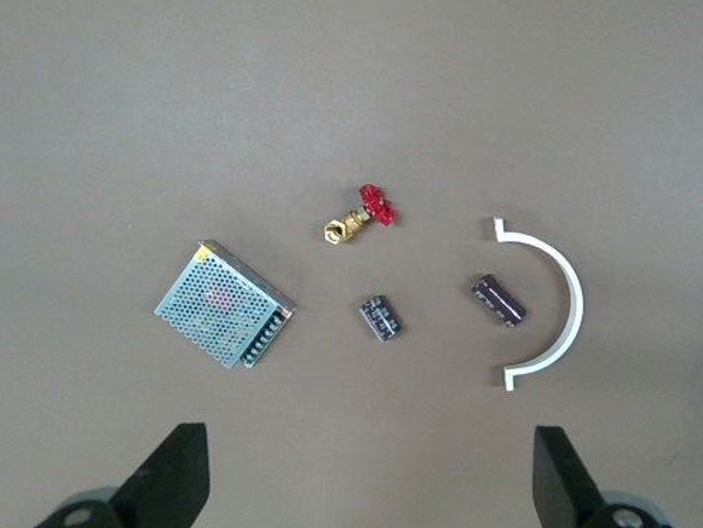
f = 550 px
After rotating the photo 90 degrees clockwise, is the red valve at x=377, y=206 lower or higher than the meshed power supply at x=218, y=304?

Lower

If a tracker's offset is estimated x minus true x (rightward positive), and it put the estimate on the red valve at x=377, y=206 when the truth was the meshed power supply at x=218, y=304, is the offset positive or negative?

Positive

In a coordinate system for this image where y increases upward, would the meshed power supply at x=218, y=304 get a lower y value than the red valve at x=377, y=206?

Yes

